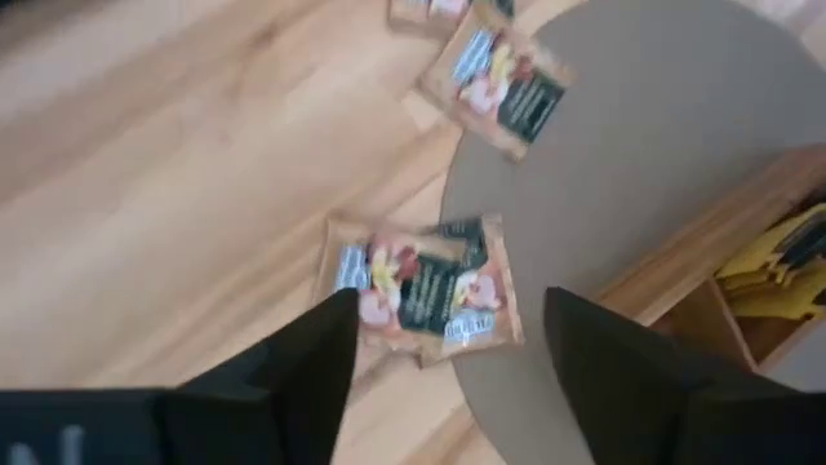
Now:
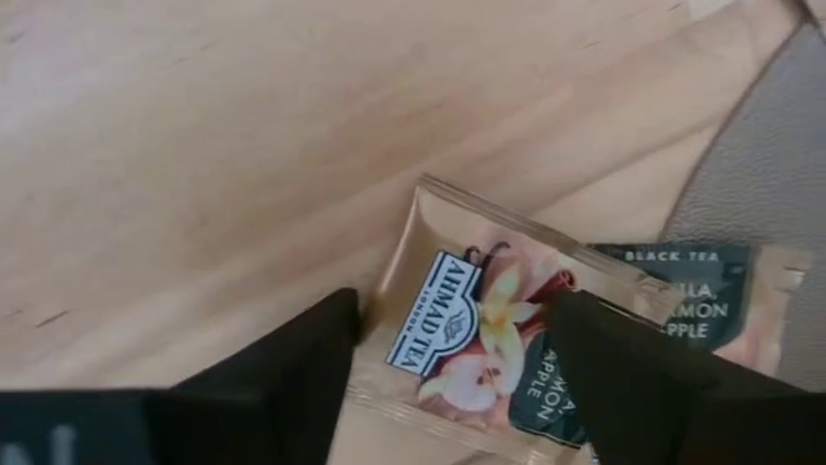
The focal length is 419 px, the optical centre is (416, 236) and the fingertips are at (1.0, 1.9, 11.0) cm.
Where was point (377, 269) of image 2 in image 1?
[318, 259]
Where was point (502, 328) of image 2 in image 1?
[384, 278]
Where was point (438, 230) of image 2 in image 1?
[343, 236]
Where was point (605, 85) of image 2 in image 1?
[394, 164]
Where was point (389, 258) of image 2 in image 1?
[322, 253]
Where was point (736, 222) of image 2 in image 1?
[467, 209]
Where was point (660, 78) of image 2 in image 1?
[416, 156]
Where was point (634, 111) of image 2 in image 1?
[410, 171]
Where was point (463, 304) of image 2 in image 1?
[360, 269]
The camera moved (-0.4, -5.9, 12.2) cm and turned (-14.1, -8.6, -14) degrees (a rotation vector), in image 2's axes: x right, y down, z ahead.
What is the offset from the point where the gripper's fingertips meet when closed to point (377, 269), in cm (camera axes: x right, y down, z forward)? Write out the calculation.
In image 1: (318, 259)
Lens distortion: small
Without the rotation = (318, 259) rotated by (14.1, 8.6, 14) degrees = (391, 139)
Parallax in y = 139 - 269 = -130 px
Pixels from centre = 139 - 236 = -97 px
Depth = (focal length × move down - pixels from centre × move ahead) / parallax = (419 × (-5.9) - (-97) × 12.2) / (-130) = (-2472.1 - (-1183.4)) / (-130) = -1288.7 / (-130) = 9.9 cm
Right of the camera = (x - centre x) × depth / focal length = (377 - 416) × 9.9 / 419 = -0.9 cm
Down from the camera = (y - centre y) × depth / focal length = (269 - 236) × 9.9 / 419 = 0.8 cm
Offset = (right, down, depth) - fingertips = (-0.9, 0.8, 9.9) - (1.0, 1.9, 11.0) = (-1.9, -1.1, -1.1) cm
Between the fingers? maybe
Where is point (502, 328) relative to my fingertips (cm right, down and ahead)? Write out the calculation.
In image 1: (384, 278)
Lens distortion: small
Without the rotation = (384, 278) rotated by (14.1, 8.6, 14) degrees = (450, 174)
Parallax in y = 174 - 328 = -154 px
Pixels from centre = 174 - 236 = -62 px
Depth = (focal length × move down - pixels from centre × move ahead) / parallax = (419 × (-5.9) - (-62) × 12.2) / (-154) = (-2472.1 - (-756.4)) / (-154) = -1715.7 / (-154) = 11.1 cm
Right of the camera = (x - centre x) × depth / focal length = (502 - 416) × 11.1 / 419 = 2.3 cm
Down from the camera = (y - centre y) × depth / focal length = (328 - 236) × 11.1 / 419 = 2.4 cm
Offset = (right, down, depth) - fingertips = (2.3, 2.4, 11.1) - (1.0, 1.9, 11.0) = (1.3, 0.5, 0.1) cm
Between the fingers? yes
